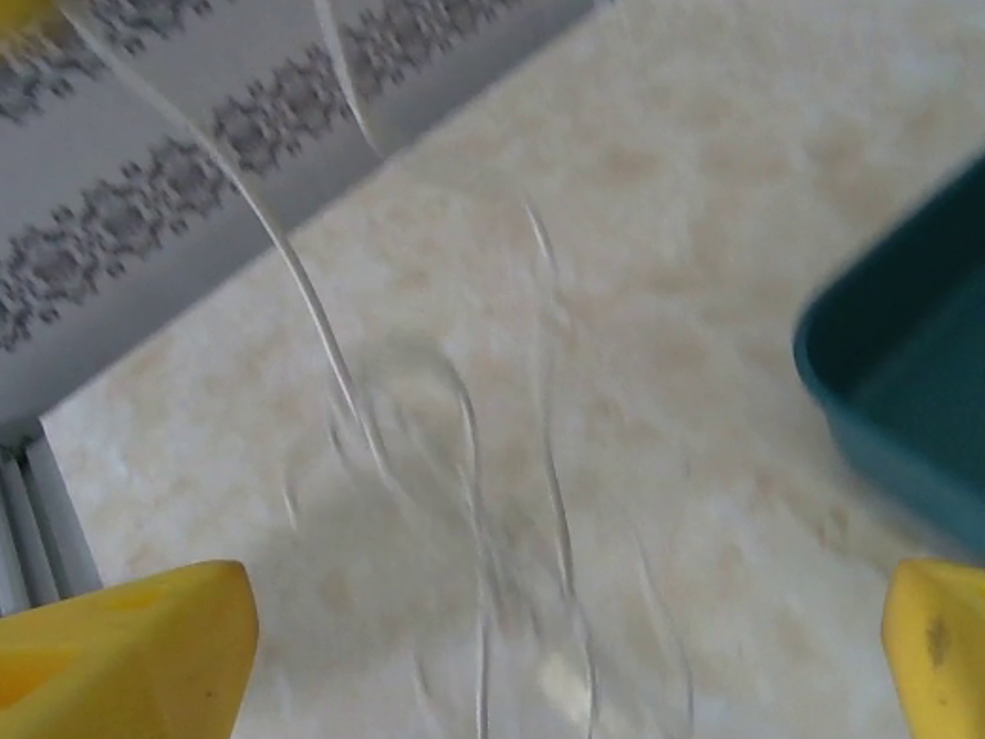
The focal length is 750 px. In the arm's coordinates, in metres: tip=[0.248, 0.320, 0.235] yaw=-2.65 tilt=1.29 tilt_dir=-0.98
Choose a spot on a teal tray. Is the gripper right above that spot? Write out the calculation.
Teal tray: at (982, 367)
Spot straight below the gripper: below the image
Offset right in the image ≈ 0.134 m
Offset up in the image ≈ 0.191 m
Image right, in the arm's axes = (cos(yaw), sin(yaw)) = (cos(-2.65), sin(-2.65)) = (-0.882, -0.472)
Image up, in the arm's axes = (-sin(yaw), cos(yaw)) = (0.472, -0.882)
Move = offset right × image right + offset up × image up = 0.134 × (-0.882, -0.472) + 0.191 × (0.472, -0.882) = (-0.028, -0.232) m
Target = tip + move = (0.248, 0.320) + (-0.028, -0.232) = (0.220, 0.088) m
Length of the move = √((-0.028)² + (-0.232)²) = 0.234 m
Lined up (within 0.02 m)? 0.234 ≥ 0.02, so no
